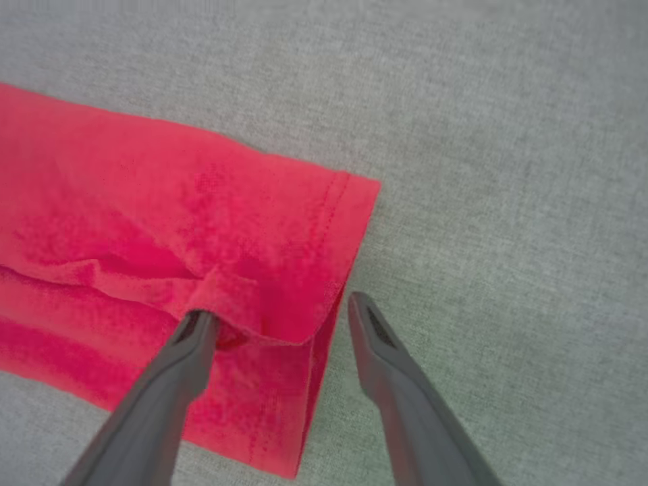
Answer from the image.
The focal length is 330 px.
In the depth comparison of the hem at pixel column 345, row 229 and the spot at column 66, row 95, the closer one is the hem at pixel column 345, row 229.
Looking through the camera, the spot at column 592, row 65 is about 154 mm away.
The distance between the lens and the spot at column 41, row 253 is 123 mm.
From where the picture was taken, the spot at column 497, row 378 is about 135 mm away.
